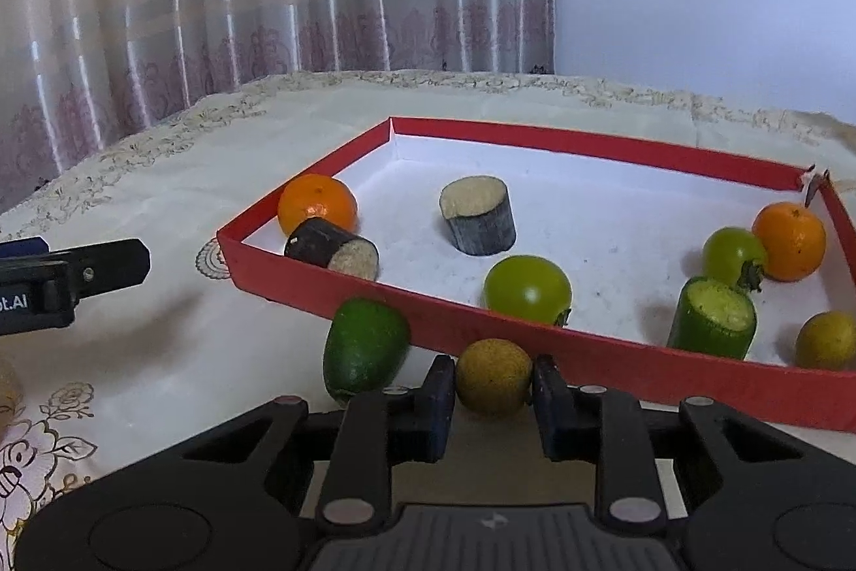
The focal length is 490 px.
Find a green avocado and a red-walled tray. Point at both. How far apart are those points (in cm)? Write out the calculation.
Green avocado: pixel (367, 342), depth: about 16.4 cm
Red-walled tray: pixel (770, 392), depth: about 14.9 cm
Difference across the image: about 14.3 cm
Depth difference = 16.4 - 14.9 = 1.5 cm
Straight-line distance = sqrt(difference across the image^2 + depth difference^2) = sqrt(14.3^2 + 1.5^2) = 14.4 cm
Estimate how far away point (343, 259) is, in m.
0.208
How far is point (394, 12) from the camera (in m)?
0.954
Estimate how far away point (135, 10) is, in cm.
59.9
